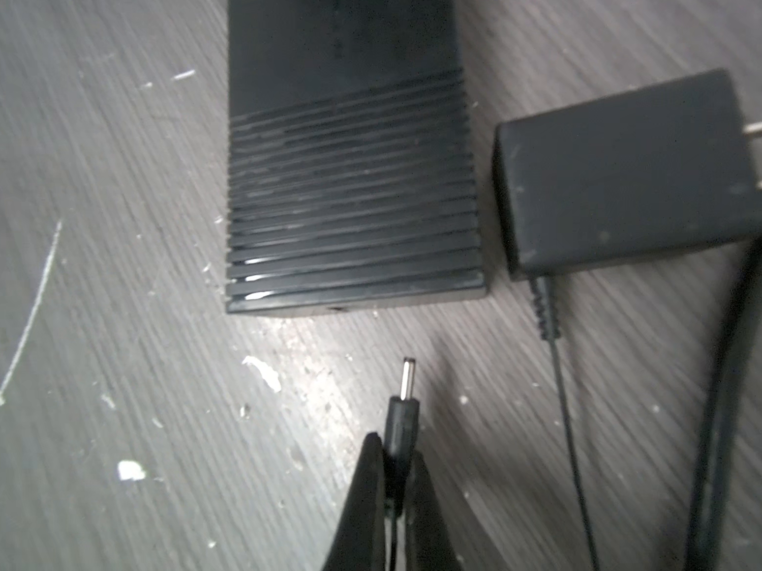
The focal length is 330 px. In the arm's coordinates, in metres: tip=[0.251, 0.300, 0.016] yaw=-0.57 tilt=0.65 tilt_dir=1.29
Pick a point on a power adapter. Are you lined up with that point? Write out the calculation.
Power adapter: pixel (628, 176)
Going straight down, the gripper lands at: (407, 467)
Error right in the picture ≈ 0.054 m
Error up in the picture ≈ 0.067 m
Picture right, in the arm's axes = (cos(yaw), sin(yaw)) = (cos(-0.57), sin(-0.57)) = (0.842, -0.540)
Picture up, in the arm's axes = (-sin(yaw), cos(yaw)) = (0.540, 0.842)
Move = error right × picture right + error up × picture up = 0.054 × (0.842, -0.540) + 0.067 × (0.540, 0.842) = (0.082, 0.027) m
Goal = tip + move = (0.251, 0.300) + (0.082, 0.027) = (0.333, 0.327) m
Distance to move = √(0.082² + 0.027²) = 0.086 m
Lined up (within 0.02 m)? 0.086 ≥ 0.02, so no
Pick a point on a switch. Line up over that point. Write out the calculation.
Switch: pixel (352, 185)
Going straight down, the gripper lands at: (407, 467)
Error right in the picture ≈ -0.011 m
Error up in the picture ≈ 0.073 m
Picture right, in the arm's axes = (cos(yaw), sin(yaw)) = (cos(-0.57), sin(-0.57)) = (0.842, -0.540)
Picture up, in the arm's axes = (-sin(yaw), cos(yaw)) = (0.540, 0.842)
Move = error right × picture right + error up × picture up = -0.011 × (0.842, -0.540) + 0.073 × (0.540, 0.842) = (0.030, 0.067) m
Goal = tip + move = (0.251, 0.300) + (0.030, 0.067) = (0.281, 0.367) m
Distance to move = √(0.030² + 0.067²) = 0.073 m
Lined up to begin with (within 0.02 m)? 0.073 ≥ 0.02, so no
